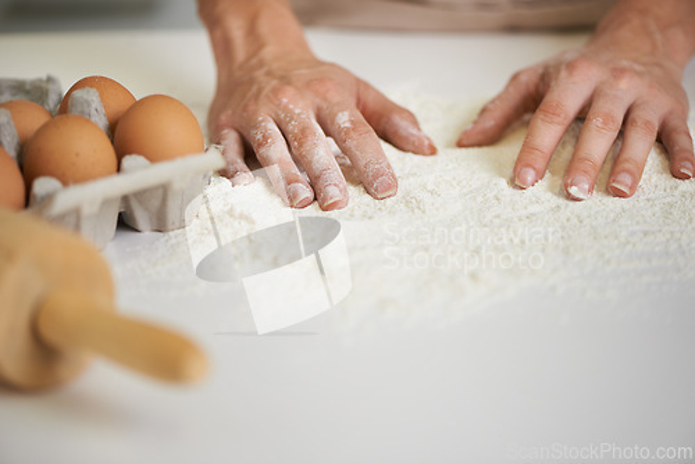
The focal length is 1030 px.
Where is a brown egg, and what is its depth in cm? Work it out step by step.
Position in the image: (68, 152)
Opposite edges: (24, 154), (113, 149)
Size in pixels = √((113 − 24)² + (154 − 149)²) = 89 px
Actual size ≈ 4.5 cm
Distance from the camera = focal length × actual size ÷ size in pixels = 1030 × 4.5 ÷ 89 = 52.1 cm
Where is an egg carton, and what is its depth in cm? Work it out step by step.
Position in the image: (128, 196)
Opposite edges: (29, 211), (223, 166)
Size in pixels = √((223 − 29)² + (211 − 166)²) = 199 px
Actual size ≈ 10.1 cm
Distance from the camera = focal length × actual size ÷ size in pixels = 1030 × 10.1 ÷ 199 = 52.3 cm
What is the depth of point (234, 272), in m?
0.541
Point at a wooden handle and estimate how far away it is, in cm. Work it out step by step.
Position in the image: (117, 338)
Opposite edges: (39, 310), (206, 370)
Size in pixels = √((206 − 39)² + (370 − 310)²) = 177 px
Actual size ≈ 7.1 cm
Distance from the camera = focal length × actual size ÷ size in pixels = 1030 × 7.1 ÷ 177 = 41.3 cm
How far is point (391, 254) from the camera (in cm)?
55.6
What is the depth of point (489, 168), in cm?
64.3
